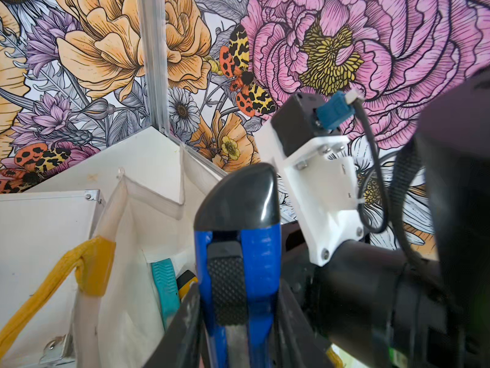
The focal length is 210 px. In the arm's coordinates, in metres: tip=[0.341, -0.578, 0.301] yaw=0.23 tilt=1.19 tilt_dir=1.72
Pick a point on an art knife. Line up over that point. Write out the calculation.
Art knife: pixel (237, 229)
Going straight down, the gripper lands at: (238, 295)
Offset right in the image ≈ -0.007 m
Offset up in the image ≈ 0.012 m
Image right, in the arm's axes = (cos(yaw), sin(yaw)) = (cos(0.23), sin(0.23)) = (0.974, 0.228)
Image up, in the arm's axes = (-sin(yaw), cos(yaw)) = (-0.228, 0.974)
Move = offset right × image right + offset up × image up = -0.007 × (0.974, 0.228) + 0.012 × (-0.228, 0.974) = (-0.010, 0.010) m
New position = tip + move = (0.341, -0.578) + (-0.010, 0.010) = (0.331, -0.568) m
Length of the move = √((-0.010)² + 0.010²) = 0.014 m
Lined up before the move (within 0.02 m)? 0.014 < 0.02, so yes
